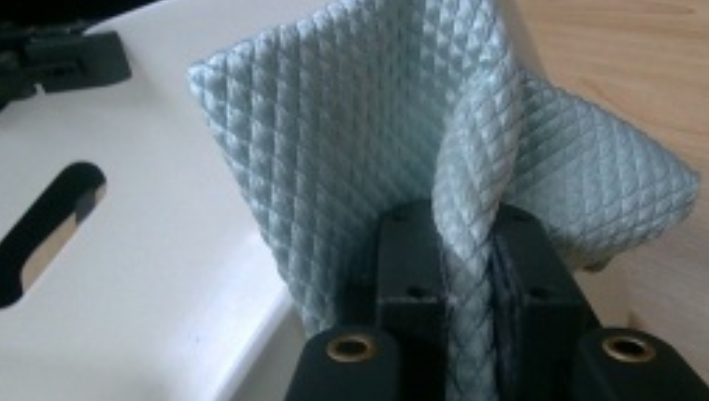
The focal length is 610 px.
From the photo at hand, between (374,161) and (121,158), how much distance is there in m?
0.25

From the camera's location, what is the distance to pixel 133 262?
0.34 meters

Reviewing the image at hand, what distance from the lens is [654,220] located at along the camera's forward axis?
12.1cm

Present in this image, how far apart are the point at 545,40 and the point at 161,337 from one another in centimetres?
27.8

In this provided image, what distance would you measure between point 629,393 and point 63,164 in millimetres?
306

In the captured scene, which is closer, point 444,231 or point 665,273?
point 444,231

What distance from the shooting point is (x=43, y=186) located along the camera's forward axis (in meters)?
0.31

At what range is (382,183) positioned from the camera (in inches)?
4.38

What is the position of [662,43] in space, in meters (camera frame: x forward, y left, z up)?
(0.295, -0.153, 0.078)

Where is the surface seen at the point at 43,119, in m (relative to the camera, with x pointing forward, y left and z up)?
(0.304, 0.149, 0.039)

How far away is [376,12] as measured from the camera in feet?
0.35

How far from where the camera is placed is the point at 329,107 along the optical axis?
9.9 cm

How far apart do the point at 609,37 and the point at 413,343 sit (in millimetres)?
294

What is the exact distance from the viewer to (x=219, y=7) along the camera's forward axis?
24.5 centimetres

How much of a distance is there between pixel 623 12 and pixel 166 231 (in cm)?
27.9

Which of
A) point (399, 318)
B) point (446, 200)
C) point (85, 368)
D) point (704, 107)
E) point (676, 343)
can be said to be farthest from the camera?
point (85, 368)

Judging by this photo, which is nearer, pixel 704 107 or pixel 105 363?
pixel 704 107

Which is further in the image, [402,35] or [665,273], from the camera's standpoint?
[665,273]

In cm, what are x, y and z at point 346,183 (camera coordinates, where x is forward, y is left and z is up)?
(10.2, 0.1, 0.3)

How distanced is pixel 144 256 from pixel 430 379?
0.29 metres

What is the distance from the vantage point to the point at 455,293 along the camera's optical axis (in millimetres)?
89

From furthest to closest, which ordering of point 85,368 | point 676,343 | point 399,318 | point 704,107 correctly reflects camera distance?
point 85,368, point 704,107, point 676,343, point 399,318

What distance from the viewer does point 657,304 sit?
21.2cm
